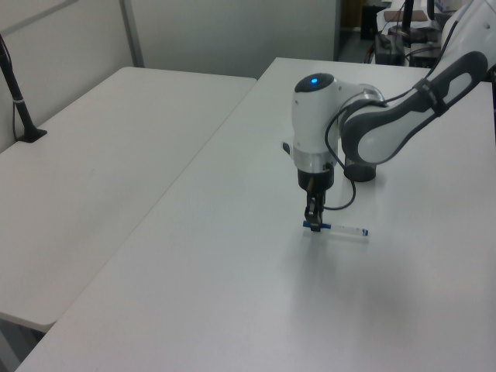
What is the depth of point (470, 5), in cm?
76.6
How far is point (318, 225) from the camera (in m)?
1.033
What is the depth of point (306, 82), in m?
0.844
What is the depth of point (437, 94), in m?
0.751
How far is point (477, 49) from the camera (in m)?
0.739
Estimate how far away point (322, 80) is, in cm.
83.5
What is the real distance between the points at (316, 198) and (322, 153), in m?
0.113
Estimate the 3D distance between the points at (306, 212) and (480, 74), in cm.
40.3
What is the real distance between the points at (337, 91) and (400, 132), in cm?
13.6
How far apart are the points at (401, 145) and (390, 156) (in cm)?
2.6
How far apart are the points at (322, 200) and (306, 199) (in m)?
0.033
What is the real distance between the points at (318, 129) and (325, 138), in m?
0.027
